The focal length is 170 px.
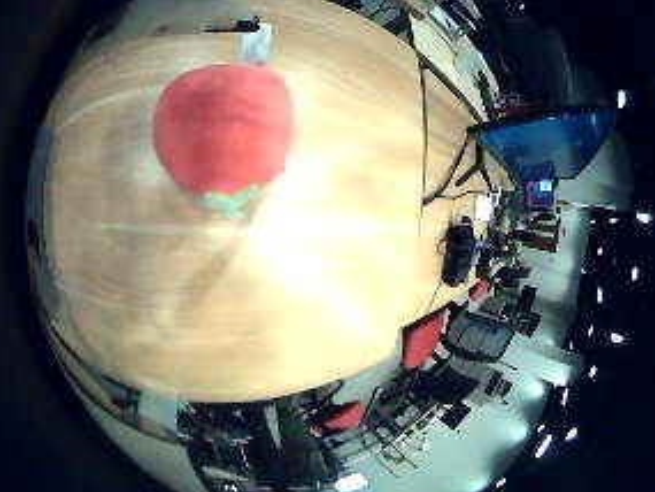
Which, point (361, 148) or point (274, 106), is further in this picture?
point (361, 148)

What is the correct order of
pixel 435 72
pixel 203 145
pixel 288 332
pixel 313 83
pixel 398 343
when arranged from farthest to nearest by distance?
pixel 398 343
pixel 435 72
pixel 288 332
pixel 313 83
pixel 203 145

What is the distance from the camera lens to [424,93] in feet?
0.966

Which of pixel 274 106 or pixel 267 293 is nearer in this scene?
pixel 274 106

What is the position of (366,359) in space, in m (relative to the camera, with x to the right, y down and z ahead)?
(0.082, 0.258, 0.351)

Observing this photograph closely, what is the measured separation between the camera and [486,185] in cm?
56.2

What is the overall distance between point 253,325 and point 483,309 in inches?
195.76

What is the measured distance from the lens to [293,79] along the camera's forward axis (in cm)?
15.1

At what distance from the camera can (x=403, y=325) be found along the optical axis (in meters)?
0.467

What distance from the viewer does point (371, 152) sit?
22.6cm

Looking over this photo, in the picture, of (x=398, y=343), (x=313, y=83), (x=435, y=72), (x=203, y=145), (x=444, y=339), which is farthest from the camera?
(x=398, y=343)

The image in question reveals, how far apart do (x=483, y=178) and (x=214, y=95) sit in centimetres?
91.0

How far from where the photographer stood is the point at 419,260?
417mm

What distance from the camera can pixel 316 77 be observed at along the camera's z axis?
0.525 ft

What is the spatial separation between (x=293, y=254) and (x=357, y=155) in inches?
6.36

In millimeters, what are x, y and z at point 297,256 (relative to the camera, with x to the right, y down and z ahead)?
(-38, 14, 222)

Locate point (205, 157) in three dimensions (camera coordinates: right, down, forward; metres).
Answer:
(-0.082, -0.054, 0.090)

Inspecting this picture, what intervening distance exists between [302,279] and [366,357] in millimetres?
261

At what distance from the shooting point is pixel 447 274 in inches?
18.40

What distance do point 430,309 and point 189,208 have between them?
2.213ft

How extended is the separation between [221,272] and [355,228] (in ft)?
0.604

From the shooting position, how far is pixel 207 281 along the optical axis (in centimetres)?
18.3

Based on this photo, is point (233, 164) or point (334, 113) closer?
point (233, 164)
